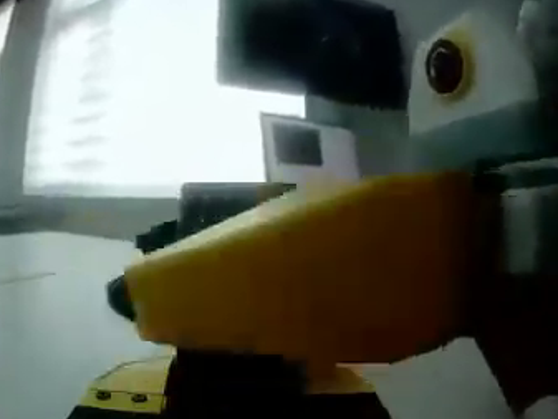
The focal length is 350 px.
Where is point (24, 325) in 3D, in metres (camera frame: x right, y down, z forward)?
(-0.238, 0.113, 0.257)

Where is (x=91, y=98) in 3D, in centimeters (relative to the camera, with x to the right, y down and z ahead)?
(-93.8, -58.1, 155.5)

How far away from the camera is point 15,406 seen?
0.458ft

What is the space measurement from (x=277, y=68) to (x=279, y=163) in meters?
0.271

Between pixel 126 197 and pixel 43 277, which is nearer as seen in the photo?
pixel 43 277

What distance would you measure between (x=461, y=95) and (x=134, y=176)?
1520 mm

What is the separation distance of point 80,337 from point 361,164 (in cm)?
104.0

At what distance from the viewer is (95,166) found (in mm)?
1546

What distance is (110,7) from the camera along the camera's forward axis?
1533 mm

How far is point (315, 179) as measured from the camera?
3.421 feet

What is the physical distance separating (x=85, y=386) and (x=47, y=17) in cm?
250.7

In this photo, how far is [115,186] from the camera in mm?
1502

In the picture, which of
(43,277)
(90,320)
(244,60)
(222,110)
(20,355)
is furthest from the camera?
(222,110)

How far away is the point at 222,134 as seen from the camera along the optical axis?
1.333m

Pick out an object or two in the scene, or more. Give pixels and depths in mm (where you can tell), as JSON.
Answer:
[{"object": "bright window", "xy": [138, 72]}, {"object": "dark monitor", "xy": [312, 42], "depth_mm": 965}, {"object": "dark cap", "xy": [237, 408]}]

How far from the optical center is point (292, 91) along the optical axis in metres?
0.975

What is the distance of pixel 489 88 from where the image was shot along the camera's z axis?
11.1 cm

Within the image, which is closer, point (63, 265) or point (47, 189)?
point (63, 265)
